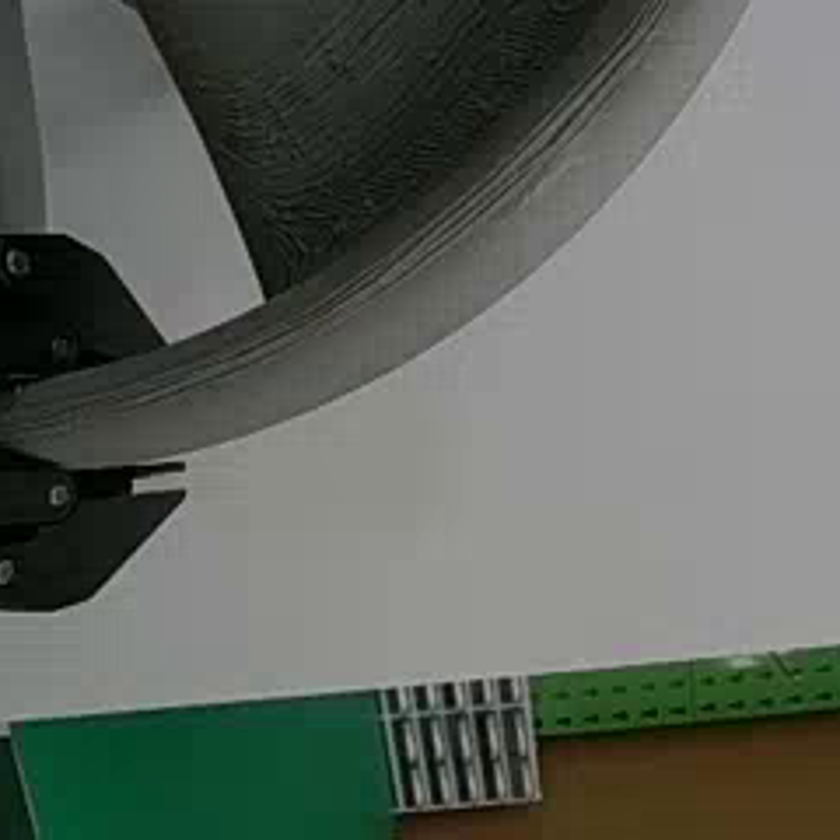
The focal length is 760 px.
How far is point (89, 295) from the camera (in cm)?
12.4
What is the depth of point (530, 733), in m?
1.144
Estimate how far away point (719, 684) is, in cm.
129.8
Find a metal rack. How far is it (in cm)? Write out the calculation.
Location: (463, 743)
Edges: (391, 753), (533, 737)
Span in pixels = sqrt((533 - 391)^2 + (753 - 737)^2) = 143 px
Real span ≈ 21.8 cm
Distance from the camera = focal length * real span / span in pixels = 760 * 21.8 / 143 = 115.9 cm
